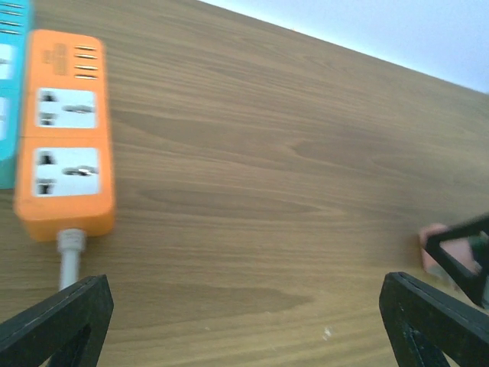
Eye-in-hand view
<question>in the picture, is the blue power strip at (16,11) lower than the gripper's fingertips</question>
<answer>No.</answer>
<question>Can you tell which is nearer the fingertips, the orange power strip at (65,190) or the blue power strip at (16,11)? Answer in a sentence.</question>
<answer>The jaws are nearer to one of the orange power strip at (65,190) and the blue power strip at (16,11), namely the orange power strip.</answer>
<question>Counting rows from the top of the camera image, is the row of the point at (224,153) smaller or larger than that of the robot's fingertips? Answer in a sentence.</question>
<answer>The row number is smaller for the point at (224,153).</answer>
